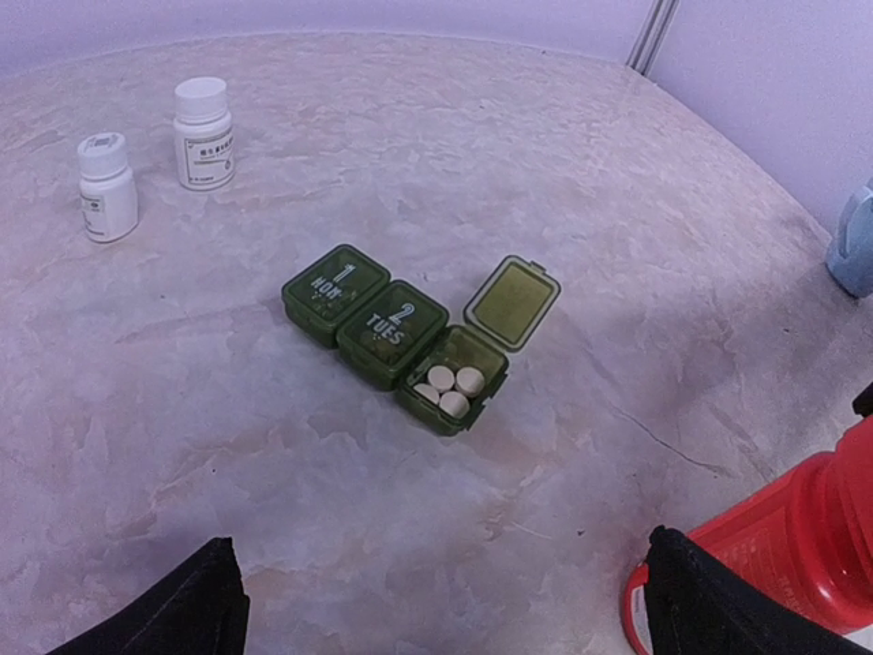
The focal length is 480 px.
[INFO] left or right the red bottle at 798,539: Right.
[INFO] the red bottle at 798,539 camera distance: 8.7 cm.
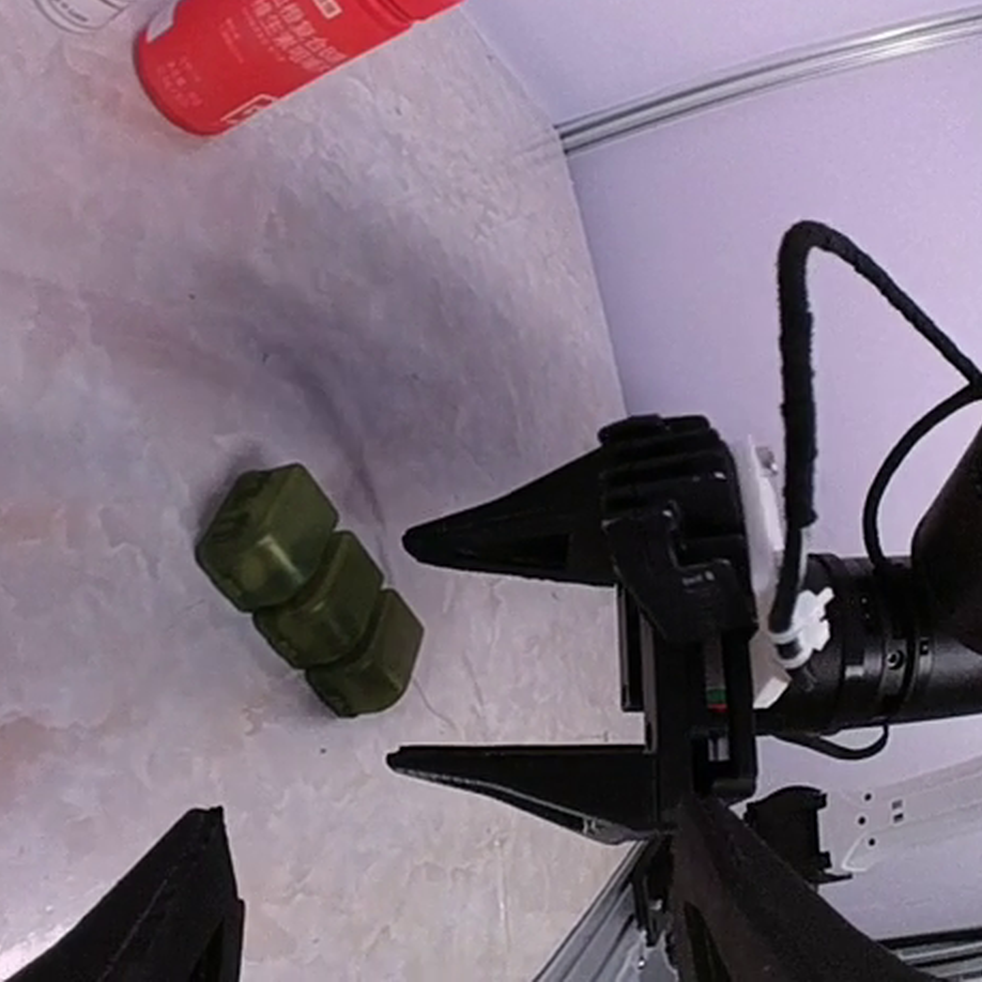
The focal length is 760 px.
[INFO] left or right the red plastic bottle at 274,20: Left.
[INFO] the red plastic bottle at 274,20 camera distance: 20.2 cm.
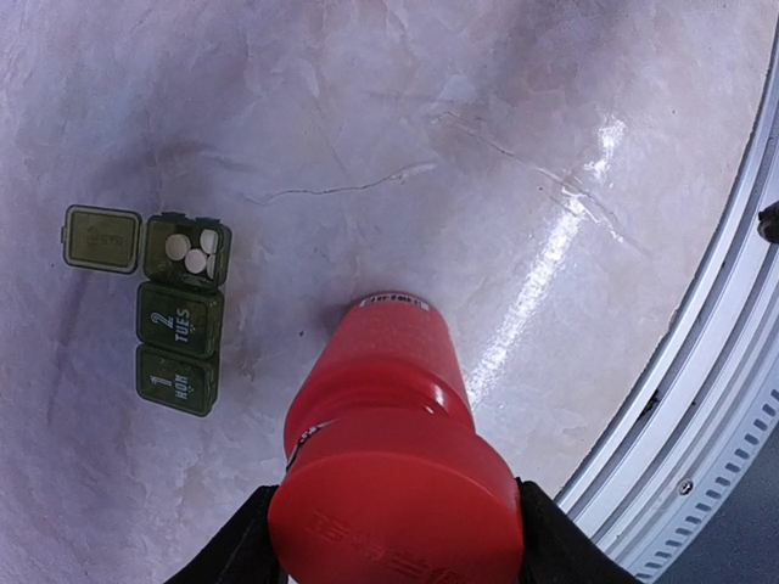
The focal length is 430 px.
[INFO] the red bottle at 393,495 camera distance: 6.9 cm.
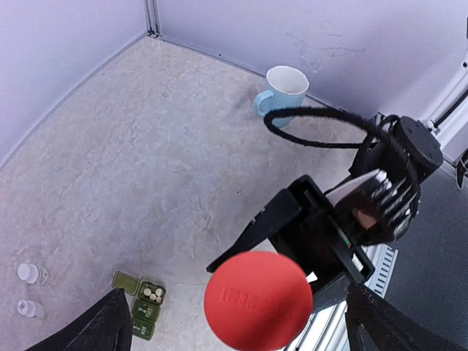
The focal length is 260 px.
[INFO] the bottle at 30,273 camera distance: 30.5 cm.
